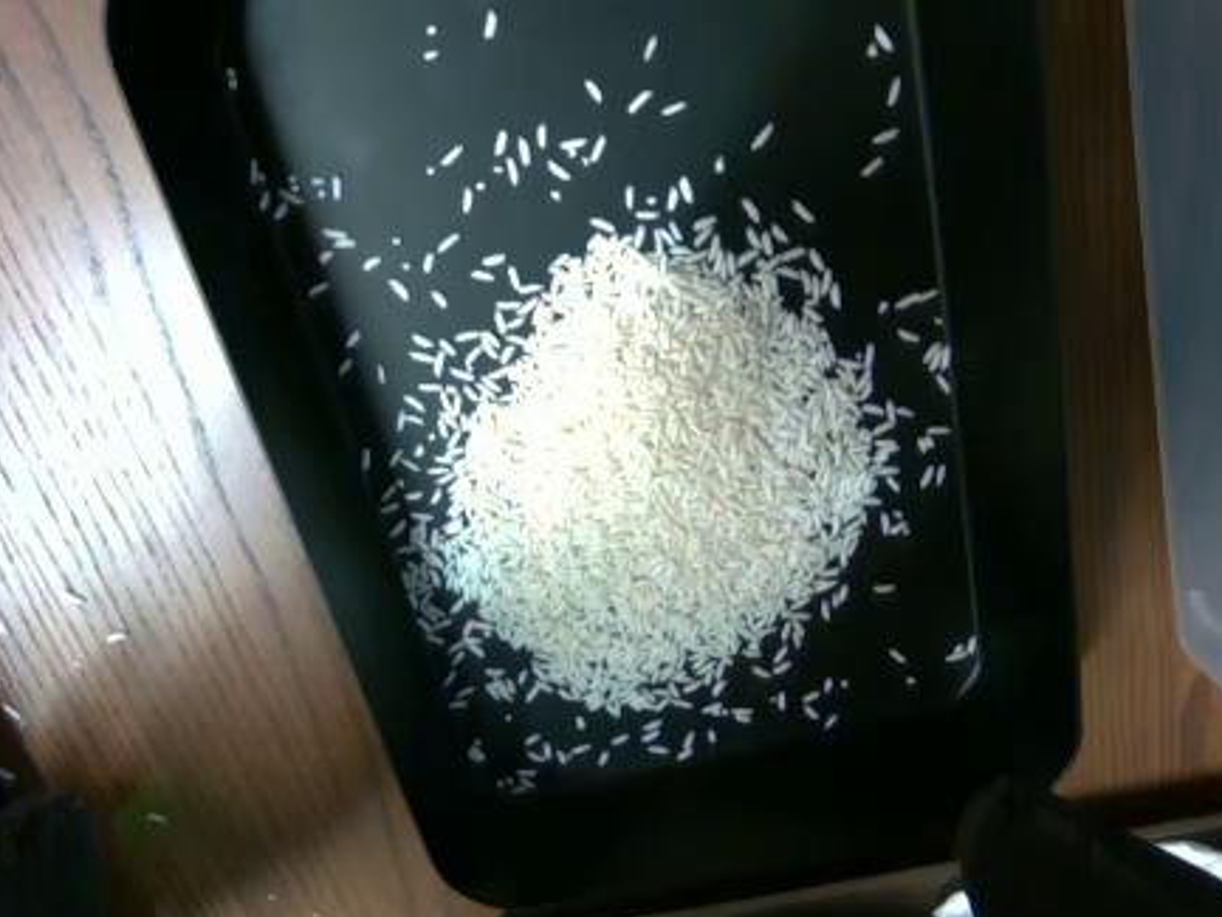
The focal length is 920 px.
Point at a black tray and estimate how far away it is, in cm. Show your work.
Location: (275, 86)
Edge pixels: (272, 458), (1058, 415)
Size in pixels = √((1058 − 272)² + (458 − 415)²) = 787 px
Physical size ≈ 20.0 cm
Distance from the camera = focal length × physical size / size in pixels = 920 × 20.0 / 787 = 23.4 cm
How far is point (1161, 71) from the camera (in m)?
0.216
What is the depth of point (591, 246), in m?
0.239
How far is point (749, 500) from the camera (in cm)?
26.6
